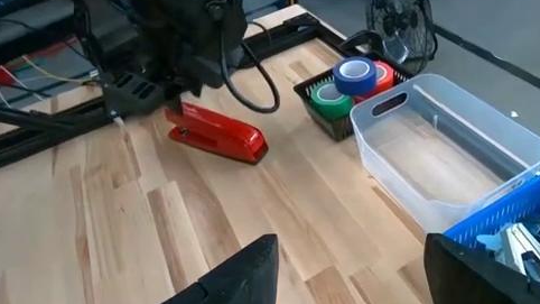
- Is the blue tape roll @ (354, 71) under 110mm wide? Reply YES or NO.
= YES
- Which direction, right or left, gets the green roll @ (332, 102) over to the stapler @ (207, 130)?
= left
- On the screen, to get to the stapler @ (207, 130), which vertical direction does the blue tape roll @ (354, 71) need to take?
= down
